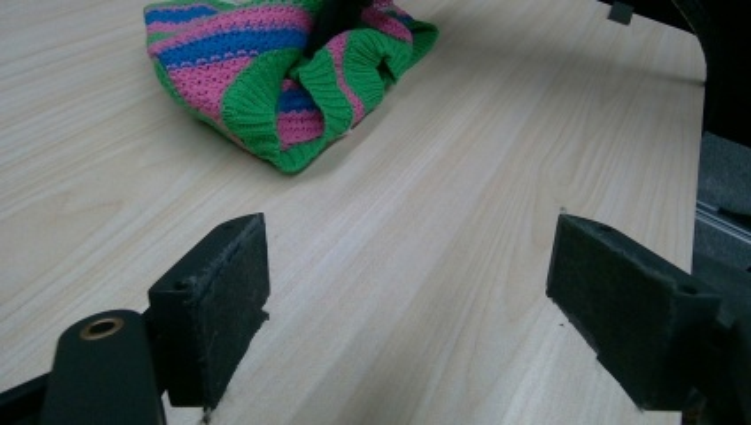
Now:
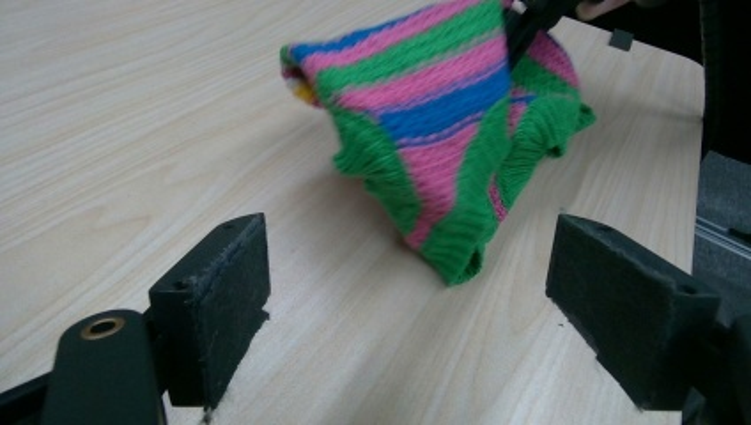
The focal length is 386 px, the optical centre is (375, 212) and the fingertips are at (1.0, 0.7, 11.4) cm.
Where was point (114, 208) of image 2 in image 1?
[81, 192]
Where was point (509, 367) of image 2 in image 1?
[505, 356]
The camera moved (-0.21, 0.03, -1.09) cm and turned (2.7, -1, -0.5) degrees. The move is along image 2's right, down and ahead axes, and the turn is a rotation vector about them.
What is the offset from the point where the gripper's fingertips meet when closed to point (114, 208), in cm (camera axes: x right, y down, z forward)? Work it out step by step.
In image 1: (81, 192)
Lens distortion: small
Without the rotation = (81, 192) rotated by (-2.7, 1, 0.5) degrees = (92, 208)
Parallax in x = 92 − 114 = -22 px
Pixels from centre = 92 − 375 = -283 px
Depth = (focal length × move right − pixels from centre × move ahead) ÷ parallax = (386 × (-0.21) − (-283) × (-1.09)) ÷ (-22) = (-81.06 − 308.47) ÷ (-22) = -389.53 ÷ (-22) = 17.7 cm
Right of the camera = (x − centre x) × depth ÷ focal length = (114 − 375) × 17.7 ÷ 386 = -12.0 cm
Down from the camera = (y − centre y) × depth ÷ focal length = (208 − 212) × 17.7 ÷ 386 = -0.2 cm
Offset = (right, down, depth) − fingertips = (-12.0, -0.2, 17.7) − (1.0, 0.7, 11.4) = (-13.0, -0.9, 6.3) cm
Would the fingertips close on that exact spot? no
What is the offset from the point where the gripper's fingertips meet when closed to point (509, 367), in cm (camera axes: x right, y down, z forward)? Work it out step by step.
In image 1: (505, 356)
Lens distortion: small
Without the rotation = (505, 356) rotated by (-2.7, 1, 0.5) degrees = (514, 379)
Parallax in y = 379 − 367 = 12 px
Pixels from centre = 379 − 212 = 167 px
Depth = (focal length × move down − pixels from centre × move ahead) ÷ parallax = (386 × 0.03 − 167 × (-1.09)) ÷ 12 = (11.58 − (-182.03)) ÷ 12 = 193.61 ÷ 12 = 16.1 cm
Right of the camera = (x − centre x) × depth ÷ focal length = (509 − 375) × 16.1 ÷ 386 = 5.6 cm
Down from the camera = (y − centre y) × depth ÷ focal length = (367 − 212) × 16.1 ÷ 386 = 6.5 cm
Offset = (right, down, depth) − fingertips = (5.6, 6.5, 16.1) − (1.0, 0.7, 11.4) = (4.6, 5.8, 4.7) cm
Would the fingertips close on that exact spot? no
